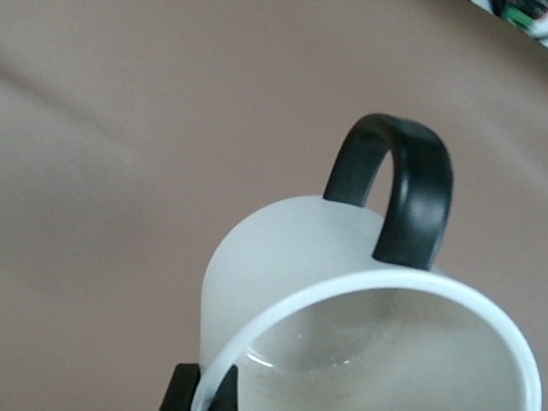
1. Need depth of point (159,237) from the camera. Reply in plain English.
The camera sees point (159,237) at a depth of 0.437 m.
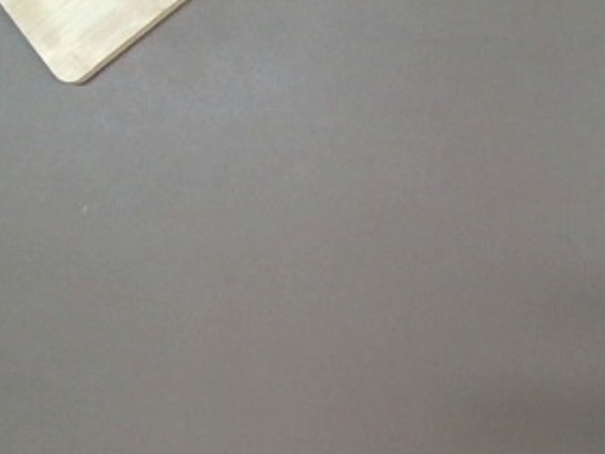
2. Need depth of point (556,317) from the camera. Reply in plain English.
The camera sees point (556,317) at a depth of 0.598 m.
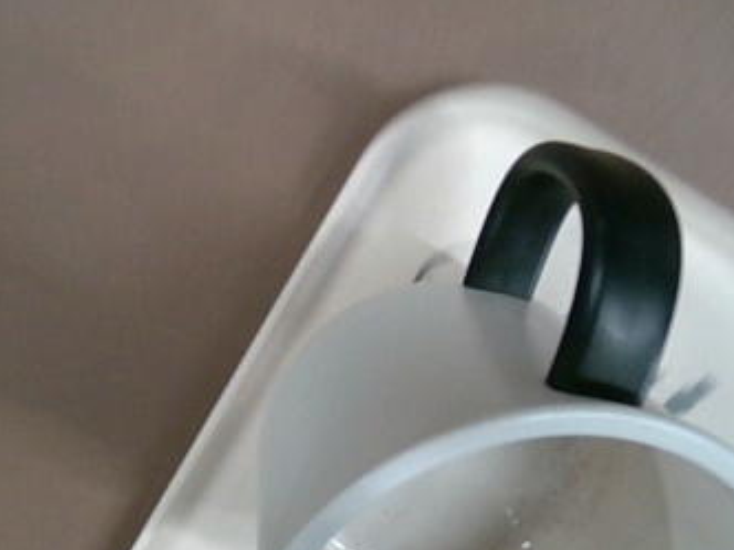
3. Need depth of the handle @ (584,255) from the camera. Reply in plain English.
The camera sees the handle @ (584,255) at a depth of 0.132 m.
